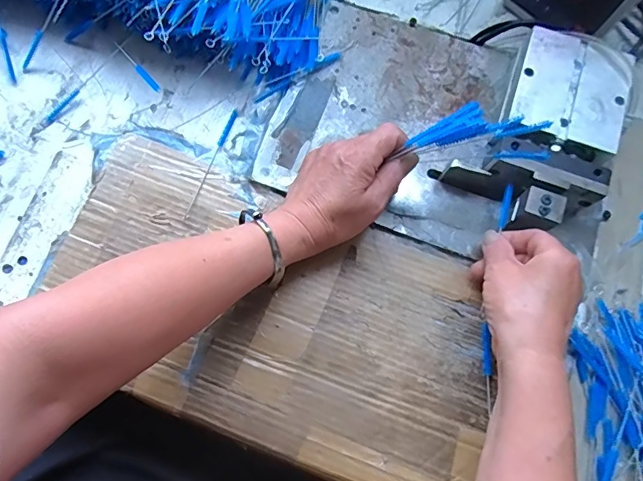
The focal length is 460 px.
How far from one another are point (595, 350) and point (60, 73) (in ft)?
1.85

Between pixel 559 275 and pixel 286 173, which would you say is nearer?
pixel 559 275

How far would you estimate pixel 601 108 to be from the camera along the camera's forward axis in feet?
1.47

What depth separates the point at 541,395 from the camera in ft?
1.02

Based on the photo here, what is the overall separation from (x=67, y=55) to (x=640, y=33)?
1.964 feet

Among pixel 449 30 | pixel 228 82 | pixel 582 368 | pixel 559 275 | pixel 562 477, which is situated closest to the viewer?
pixel 562 477

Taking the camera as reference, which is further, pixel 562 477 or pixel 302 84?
pixel 302 84

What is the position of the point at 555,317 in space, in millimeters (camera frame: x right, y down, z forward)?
(160, 55, 339)

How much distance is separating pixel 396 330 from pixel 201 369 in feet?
0.56

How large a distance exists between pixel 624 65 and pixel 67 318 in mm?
513

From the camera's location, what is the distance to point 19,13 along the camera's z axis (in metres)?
0.46

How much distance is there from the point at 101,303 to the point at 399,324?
253 mm

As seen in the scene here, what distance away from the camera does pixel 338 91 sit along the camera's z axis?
0.47m

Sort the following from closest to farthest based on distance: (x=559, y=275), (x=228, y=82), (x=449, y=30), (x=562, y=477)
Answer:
(x=562, y=477) → (x=559, y=275) → (x=228, y=82) → (x=449, y=30)

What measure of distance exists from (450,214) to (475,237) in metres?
0.03

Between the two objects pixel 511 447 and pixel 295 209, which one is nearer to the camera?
pixel 511 447

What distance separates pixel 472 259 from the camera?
43.0cm

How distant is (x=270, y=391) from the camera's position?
0.38 metres

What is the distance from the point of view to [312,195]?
15.11 inches

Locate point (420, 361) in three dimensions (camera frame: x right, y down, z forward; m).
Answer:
(0.083, 0.104, 0.401)

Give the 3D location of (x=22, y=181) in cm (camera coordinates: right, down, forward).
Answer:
(-28.4, -5.6, 41.3)

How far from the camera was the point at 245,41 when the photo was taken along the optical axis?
0.44 meters

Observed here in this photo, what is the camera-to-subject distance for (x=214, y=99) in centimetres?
46.3
